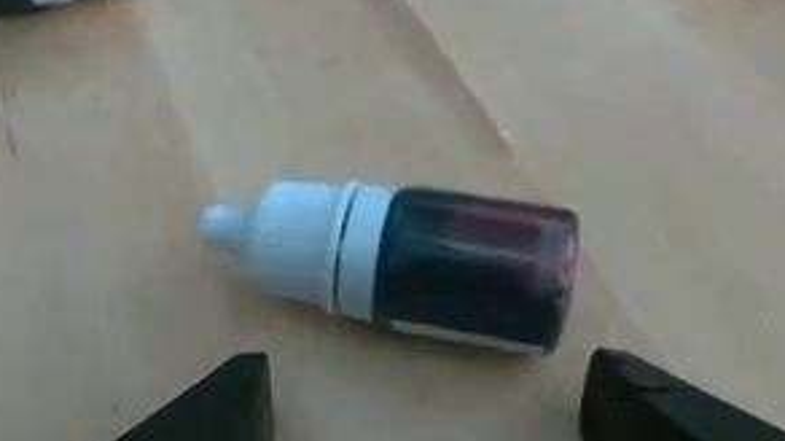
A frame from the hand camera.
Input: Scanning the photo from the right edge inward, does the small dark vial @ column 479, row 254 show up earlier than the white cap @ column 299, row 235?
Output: yes
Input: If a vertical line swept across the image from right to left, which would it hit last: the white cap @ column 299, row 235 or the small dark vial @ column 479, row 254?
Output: the white cap
